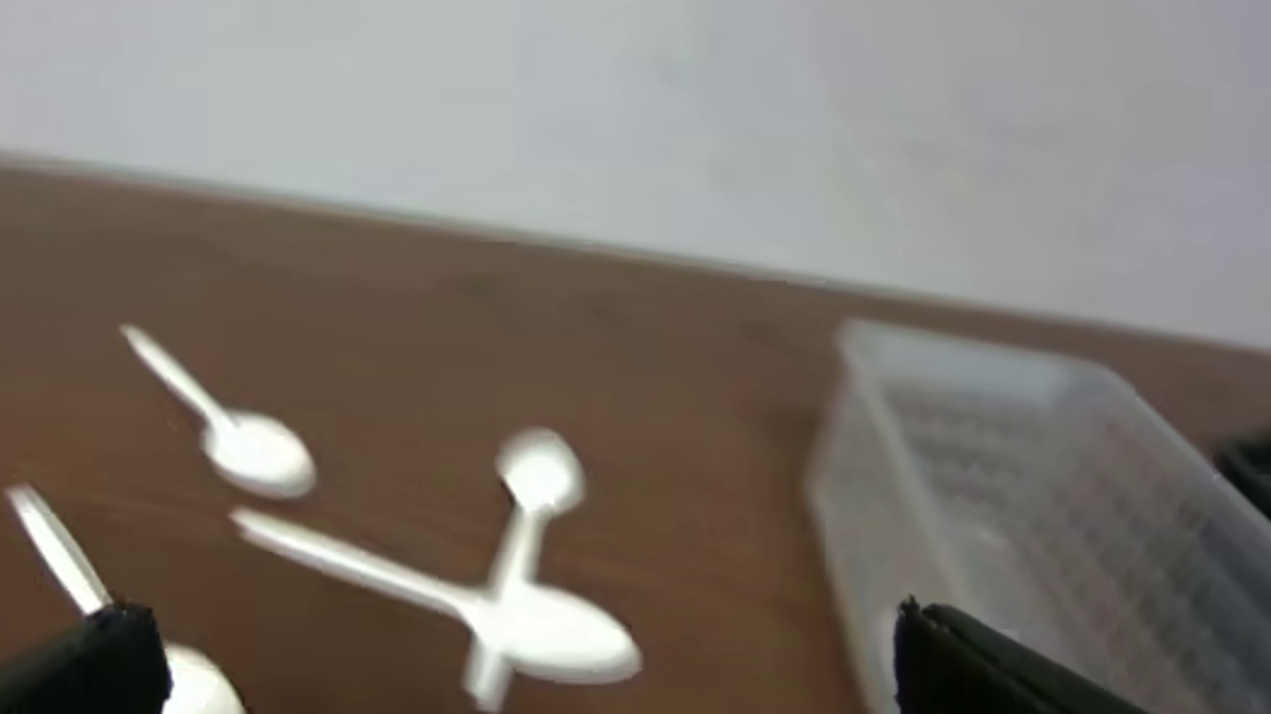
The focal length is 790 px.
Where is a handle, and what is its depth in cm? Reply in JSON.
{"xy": [303, 545], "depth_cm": 31.7}
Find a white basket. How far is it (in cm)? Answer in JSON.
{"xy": [1018, 502], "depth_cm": 38.1}
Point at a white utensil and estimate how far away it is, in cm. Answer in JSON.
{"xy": [260, 456], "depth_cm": 34.8}
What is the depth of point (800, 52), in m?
0.524
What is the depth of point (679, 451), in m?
0.408
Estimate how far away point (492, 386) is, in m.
0.434
